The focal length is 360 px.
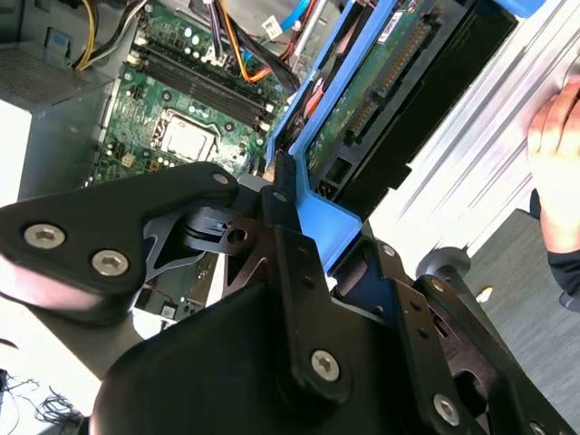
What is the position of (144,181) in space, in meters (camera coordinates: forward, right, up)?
(0.091, -0.037, 0.009)

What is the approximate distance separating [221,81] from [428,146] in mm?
259

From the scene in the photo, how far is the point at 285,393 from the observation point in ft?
0.202

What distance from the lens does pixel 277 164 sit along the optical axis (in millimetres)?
152

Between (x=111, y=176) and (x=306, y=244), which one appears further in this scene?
(x=111, y=176)

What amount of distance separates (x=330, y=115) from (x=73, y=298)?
11.9 cm

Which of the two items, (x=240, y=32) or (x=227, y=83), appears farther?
(x=227, y=83)

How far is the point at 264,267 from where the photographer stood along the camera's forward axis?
0.092 meters

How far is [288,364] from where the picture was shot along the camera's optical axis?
6.2cm

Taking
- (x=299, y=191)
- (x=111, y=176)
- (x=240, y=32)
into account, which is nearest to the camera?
(x=299, y=191)

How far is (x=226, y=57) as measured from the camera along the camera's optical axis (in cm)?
35.4

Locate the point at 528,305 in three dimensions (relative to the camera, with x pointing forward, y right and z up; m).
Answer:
(1.696, 1.147, -0.433)

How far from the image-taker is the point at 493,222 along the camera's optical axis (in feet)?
1.639

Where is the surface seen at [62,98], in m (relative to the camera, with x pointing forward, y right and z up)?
(0.303, -0.194, 0.100)

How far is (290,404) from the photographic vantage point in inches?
2.41

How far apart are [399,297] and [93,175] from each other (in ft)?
1.470

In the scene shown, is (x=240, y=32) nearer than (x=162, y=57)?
Yes

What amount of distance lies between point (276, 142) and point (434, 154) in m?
0.297

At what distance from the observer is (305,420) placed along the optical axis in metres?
0.060

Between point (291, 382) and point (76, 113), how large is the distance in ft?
1.191

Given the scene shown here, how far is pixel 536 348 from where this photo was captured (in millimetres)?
1853

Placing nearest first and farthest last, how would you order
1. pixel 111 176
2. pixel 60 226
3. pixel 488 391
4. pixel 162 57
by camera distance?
pixel 60 226, pixel 488 391, pixel 162 57, pixel 111 176

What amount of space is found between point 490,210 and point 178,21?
1.486 ft
